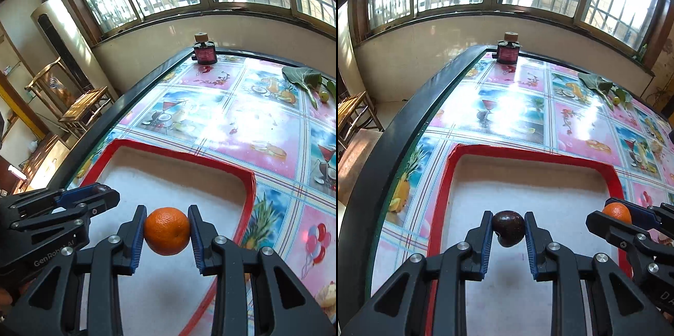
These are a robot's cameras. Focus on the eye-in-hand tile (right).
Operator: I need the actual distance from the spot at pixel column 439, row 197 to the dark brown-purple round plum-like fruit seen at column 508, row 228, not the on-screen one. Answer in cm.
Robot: They're about 6.9 centimetres apart.
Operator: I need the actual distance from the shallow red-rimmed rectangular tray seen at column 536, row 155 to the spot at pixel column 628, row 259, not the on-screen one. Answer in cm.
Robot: They're about 13.4 centimetres apart.
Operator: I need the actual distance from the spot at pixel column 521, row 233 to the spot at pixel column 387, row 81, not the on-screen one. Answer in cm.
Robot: They're about 178.4 centimetres apart.
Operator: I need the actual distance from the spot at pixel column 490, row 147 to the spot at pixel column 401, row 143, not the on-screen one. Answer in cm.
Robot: They're about 13.0 centimetres apart.
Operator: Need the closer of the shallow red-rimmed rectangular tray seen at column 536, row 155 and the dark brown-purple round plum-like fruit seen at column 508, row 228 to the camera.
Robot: The nearer one is the dark brown-purple round plum-like fruit.
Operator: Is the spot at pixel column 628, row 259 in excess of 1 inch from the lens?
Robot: Yes.
